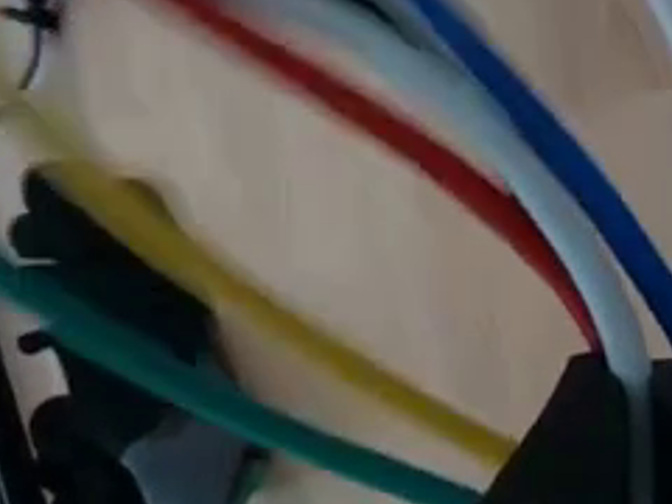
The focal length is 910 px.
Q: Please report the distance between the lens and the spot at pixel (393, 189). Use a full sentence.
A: In this image, the depth of the spot at pixel (393, 189) is roughly 0.333 m.
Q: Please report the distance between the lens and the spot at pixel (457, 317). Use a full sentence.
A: In this image, the depth of the spot at pixel (457, 317) is roughly 0.323 m.
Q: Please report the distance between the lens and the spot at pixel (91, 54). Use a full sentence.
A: In this image, the depth of the spot at pixel (91, 54) is roughly 0.460 m.
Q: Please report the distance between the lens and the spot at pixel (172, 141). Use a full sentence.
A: In this image, the depth of the spot at pixel (172, 141) is roughly 0.427 m.
